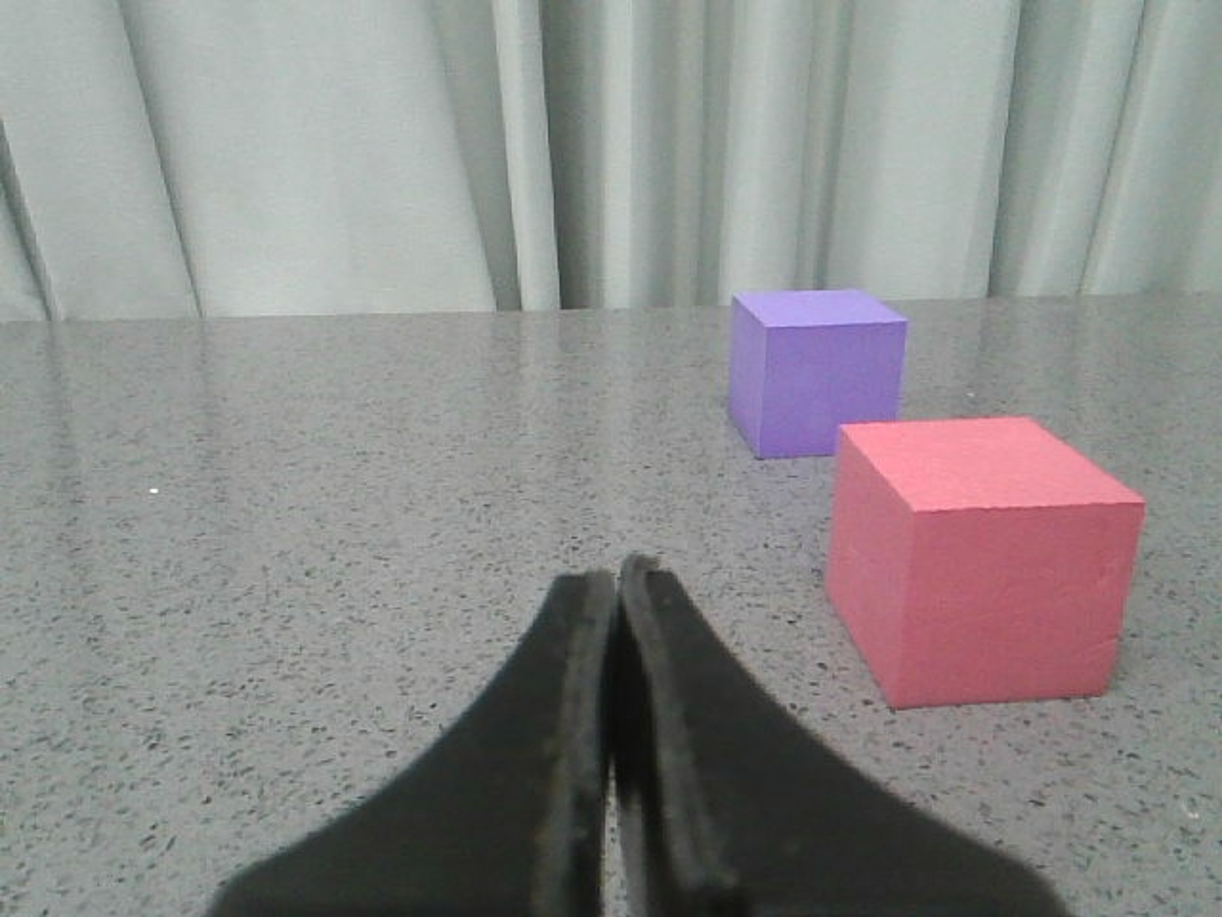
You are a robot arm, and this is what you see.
Is the strip of image to the left of the purple cube at x=816, y=354 wider than the strip to its right?
yes
Suppose the pink-red block at x=986, y=543 and the purple cube at x=816, y=354 were shifted, keeping their distances from the camera, so it looked straight through both. Which would be in front, the purple cube at x=816, y=354 or the pink-red block at x=986, y=543?
the pink-red block
If the purple cube at x=816, y=354 and the pink-red block at x=986, y=543 were lined up directly in front of the lens without changing how far each is from it, which would stay fully visible, the pink-red block at x=986, y=543 or the purple cube at x=816, y=354?
the pink-red block
